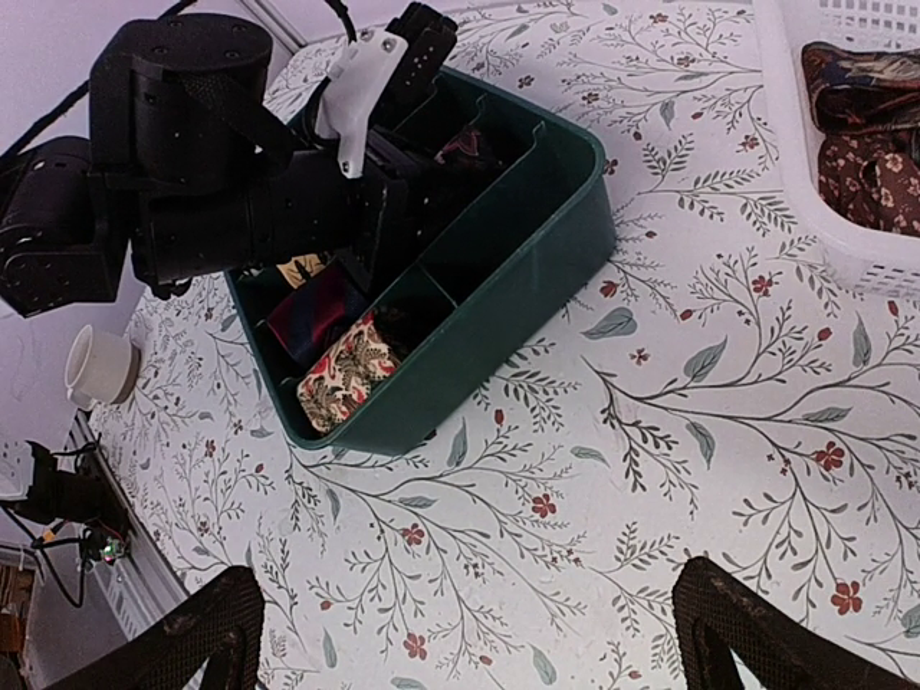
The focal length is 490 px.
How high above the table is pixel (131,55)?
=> 259 mm.
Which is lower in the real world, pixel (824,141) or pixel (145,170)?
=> Pixel (824,141).
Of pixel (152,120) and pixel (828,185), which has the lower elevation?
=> Pixel (828,185).
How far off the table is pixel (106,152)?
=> 241 mm.
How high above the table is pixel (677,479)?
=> 0 mm.
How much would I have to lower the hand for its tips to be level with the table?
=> 177 mm.
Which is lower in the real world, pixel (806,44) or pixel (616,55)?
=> Pixel (616,55).
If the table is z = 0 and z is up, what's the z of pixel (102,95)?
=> 257 mm.
